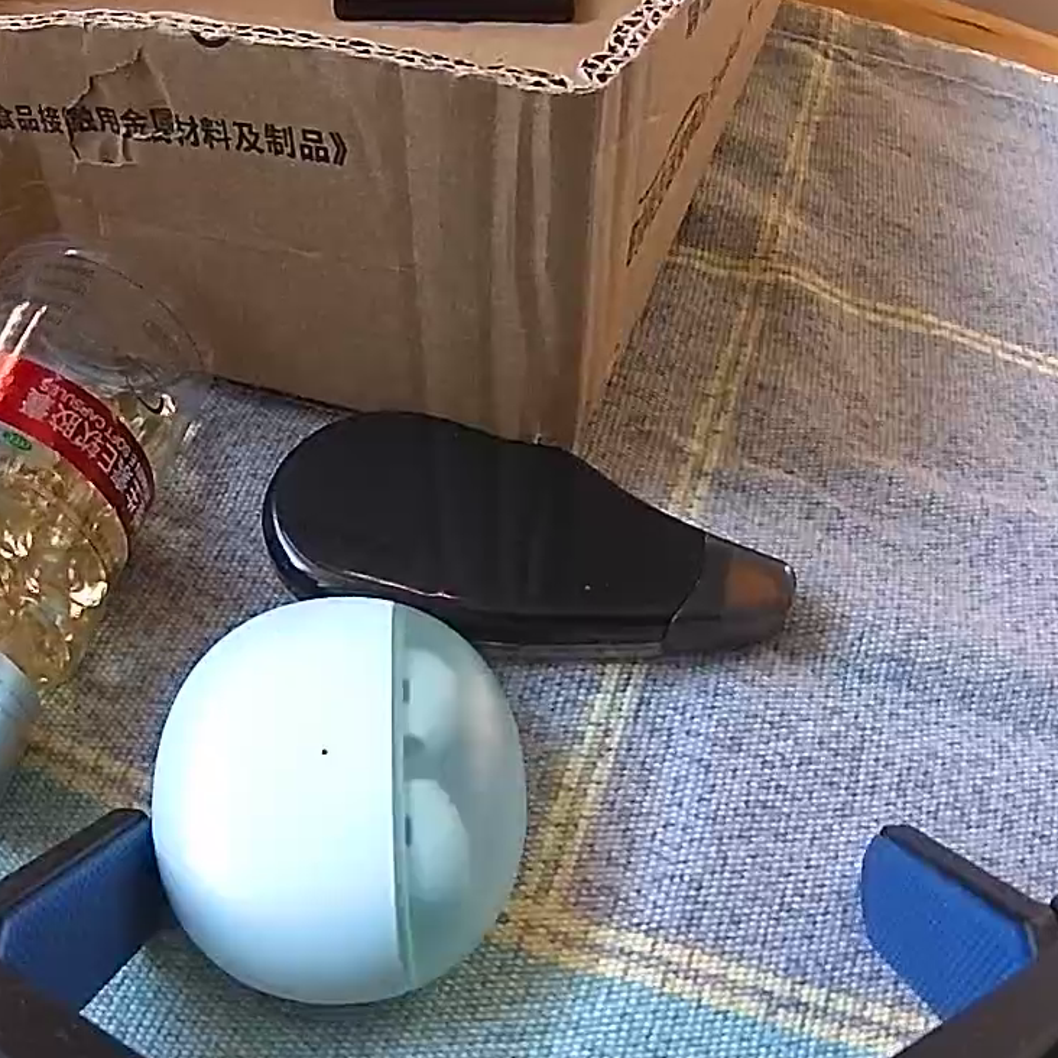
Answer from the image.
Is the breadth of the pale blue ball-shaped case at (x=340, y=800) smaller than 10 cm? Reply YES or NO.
YES.
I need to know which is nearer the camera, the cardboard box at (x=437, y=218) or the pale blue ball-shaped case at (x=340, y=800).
pale blue ball-shaped case
